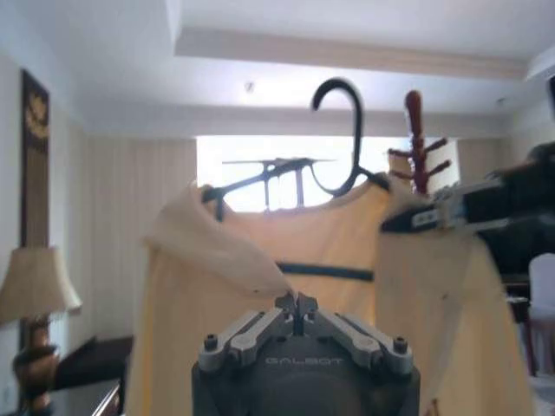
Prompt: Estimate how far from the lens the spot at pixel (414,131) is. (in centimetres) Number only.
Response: 151

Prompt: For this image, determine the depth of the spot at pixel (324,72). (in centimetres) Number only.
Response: 287

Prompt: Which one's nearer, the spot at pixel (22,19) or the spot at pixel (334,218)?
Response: spot at pixel (334,218)

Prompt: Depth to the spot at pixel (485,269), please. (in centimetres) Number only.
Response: 31

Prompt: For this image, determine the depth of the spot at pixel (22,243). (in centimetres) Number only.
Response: 189

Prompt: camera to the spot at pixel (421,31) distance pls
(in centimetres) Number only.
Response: 272

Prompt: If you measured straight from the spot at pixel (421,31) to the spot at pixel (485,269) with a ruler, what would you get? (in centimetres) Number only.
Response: 298

